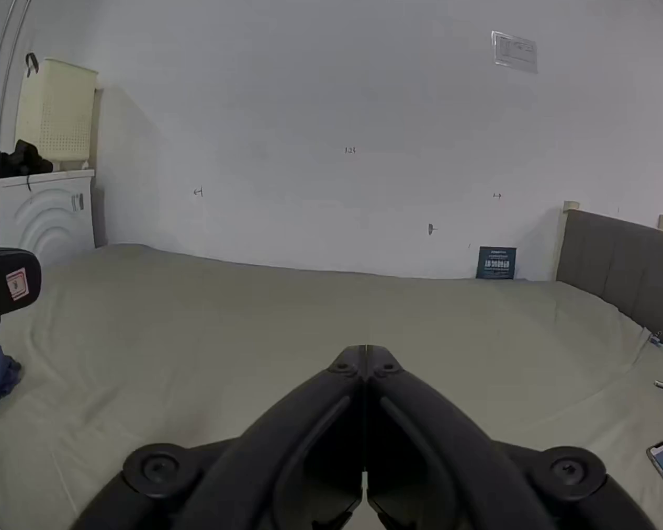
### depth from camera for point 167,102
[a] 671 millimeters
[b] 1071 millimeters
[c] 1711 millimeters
[b] 1071 millimeters

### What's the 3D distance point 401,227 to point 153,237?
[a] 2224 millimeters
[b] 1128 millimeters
[b] 1128 millimeters

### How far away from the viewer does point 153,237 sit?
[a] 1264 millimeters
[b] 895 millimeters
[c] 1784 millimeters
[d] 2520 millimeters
[a] 1264 millimeters

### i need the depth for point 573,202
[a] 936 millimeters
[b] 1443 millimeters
[a] 936 millimeters

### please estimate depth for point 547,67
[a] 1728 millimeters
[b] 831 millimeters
[b] 831 millimeters

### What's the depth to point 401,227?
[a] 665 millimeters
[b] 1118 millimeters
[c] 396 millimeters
[b] 1118 millimeters

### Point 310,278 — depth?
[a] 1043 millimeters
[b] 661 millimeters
[a] 1043 millimeters

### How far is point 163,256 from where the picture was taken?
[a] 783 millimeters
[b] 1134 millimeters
[b] 1134 millimeters

